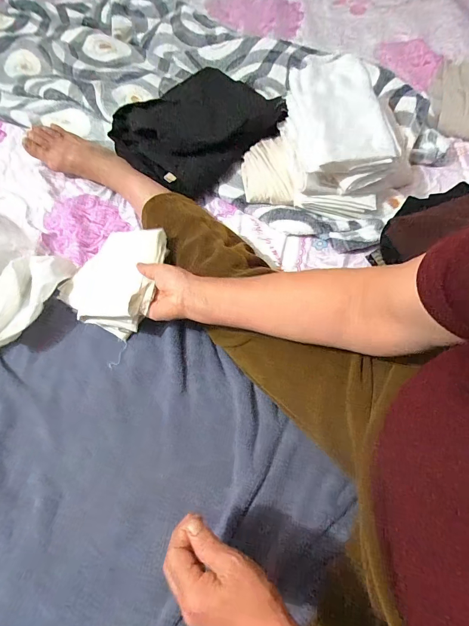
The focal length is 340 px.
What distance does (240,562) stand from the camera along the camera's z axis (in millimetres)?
302

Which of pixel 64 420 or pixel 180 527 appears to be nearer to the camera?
pixel 180 527

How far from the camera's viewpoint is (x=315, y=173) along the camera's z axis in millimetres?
537

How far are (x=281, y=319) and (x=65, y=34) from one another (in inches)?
37.25

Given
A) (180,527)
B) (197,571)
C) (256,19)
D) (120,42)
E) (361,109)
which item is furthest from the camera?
(256,19)

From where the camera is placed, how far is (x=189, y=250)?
530mm

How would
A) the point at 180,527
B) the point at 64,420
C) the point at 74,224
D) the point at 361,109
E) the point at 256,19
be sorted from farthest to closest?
1. the point at 256,19
2. the point at 74,224
3. the point at 361,109
4. the point at 64,420
5. the point at 180,527

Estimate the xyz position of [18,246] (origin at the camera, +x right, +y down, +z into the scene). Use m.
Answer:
(-0.369, -0.112, 0.573)

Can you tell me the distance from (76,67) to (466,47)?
100.8cm

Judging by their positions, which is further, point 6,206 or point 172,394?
point 6,206

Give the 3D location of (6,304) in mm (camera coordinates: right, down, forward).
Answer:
(-353, -13, 520)

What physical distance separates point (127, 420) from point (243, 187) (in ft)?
1.539

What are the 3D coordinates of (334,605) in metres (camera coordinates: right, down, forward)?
(0.116, 0.338, 0.389)

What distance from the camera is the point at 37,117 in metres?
0.714

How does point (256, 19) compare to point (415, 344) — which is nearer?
point (415, 344)

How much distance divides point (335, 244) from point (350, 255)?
34 mm

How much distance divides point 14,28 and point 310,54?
0.763 m

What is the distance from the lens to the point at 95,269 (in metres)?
0.562

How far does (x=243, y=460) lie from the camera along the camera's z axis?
452mm

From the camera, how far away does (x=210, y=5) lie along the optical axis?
96.1 centimetres

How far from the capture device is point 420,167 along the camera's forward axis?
2.183 ft

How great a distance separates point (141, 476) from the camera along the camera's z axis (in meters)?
0.453

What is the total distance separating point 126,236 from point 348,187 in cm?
37.4
